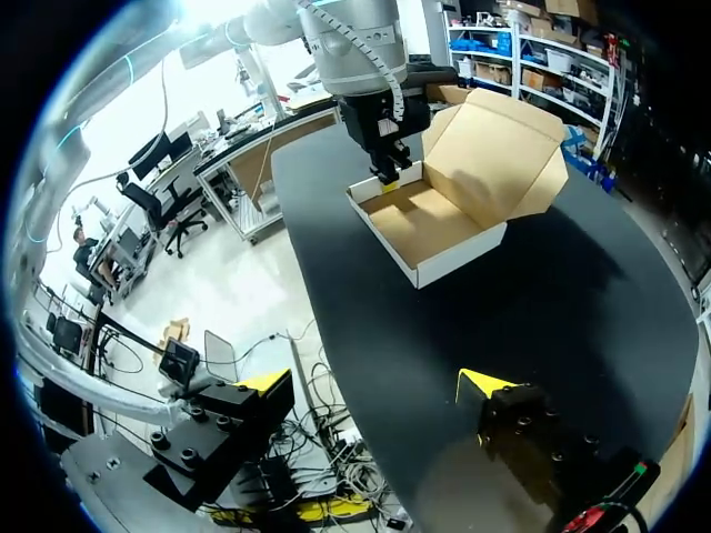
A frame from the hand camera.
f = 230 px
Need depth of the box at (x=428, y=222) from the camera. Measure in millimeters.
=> Somewhere near 333 millimeters.
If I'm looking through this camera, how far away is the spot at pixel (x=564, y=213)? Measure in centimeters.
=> About 30.5 centimeters.
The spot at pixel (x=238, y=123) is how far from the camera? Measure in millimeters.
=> Roughly 1200 millimeters.
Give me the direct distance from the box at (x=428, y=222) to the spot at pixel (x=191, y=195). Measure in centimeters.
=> Roughly 343.4 centimeters.
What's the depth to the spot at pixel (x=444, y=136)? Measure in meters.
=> 0.326 meters, roughly.
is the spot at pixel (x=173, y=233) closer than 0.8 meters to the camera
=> no
